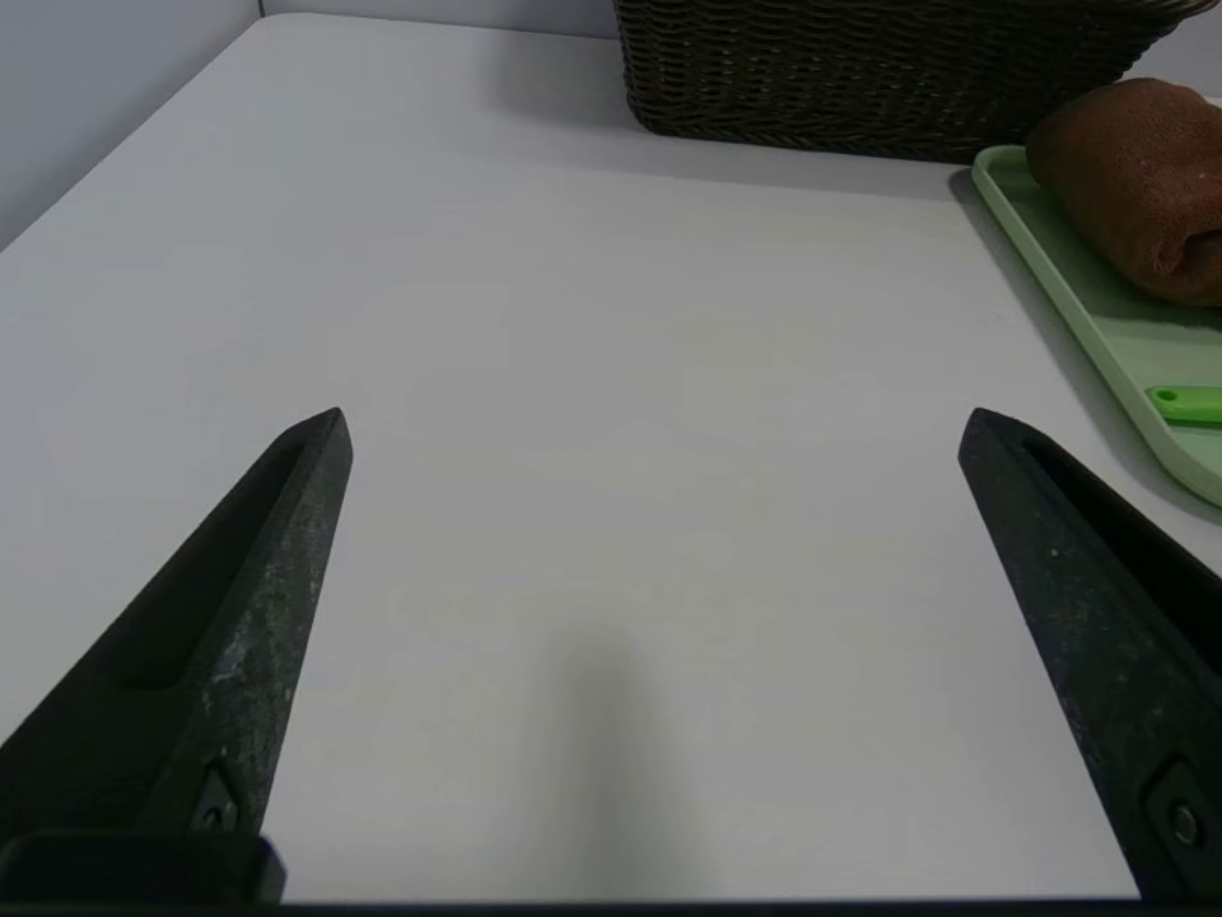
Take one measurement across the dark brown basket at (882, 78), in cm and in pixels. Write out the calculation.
Physical span: about 23.6 cm
Edges: (626, 81), (1110, 81)
Span in pixels = 1110 - 626 = 484 px
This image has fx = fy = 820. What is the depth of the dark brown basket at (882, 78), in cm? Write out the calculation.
Distance = focal length * physical span / span in pixels = 820 * 23.6 / 484 = 40.0 cm
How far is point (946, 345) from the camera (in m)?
0.323
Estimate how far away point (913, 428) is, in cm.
28.5
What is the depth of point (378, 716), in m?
0.197
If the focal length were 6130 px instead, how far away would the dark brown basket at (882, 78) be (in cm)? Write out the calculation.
Distance = focal length * physical span / span in pixels = 6130 * 23.6 / 484 = 298.9 cm
